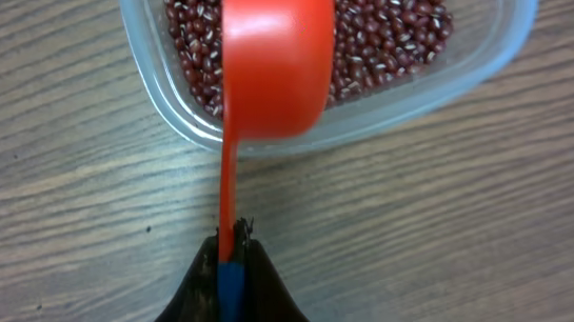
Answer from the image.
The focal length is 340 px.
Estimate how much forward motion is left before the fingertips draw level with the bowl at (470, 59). Roughly 6.9 centimeters
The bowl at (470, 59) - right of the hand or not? Yes
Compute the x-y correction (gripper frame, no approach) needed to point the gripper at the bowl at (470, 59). Right 9.5 centimeters and up 4.0 centimeters
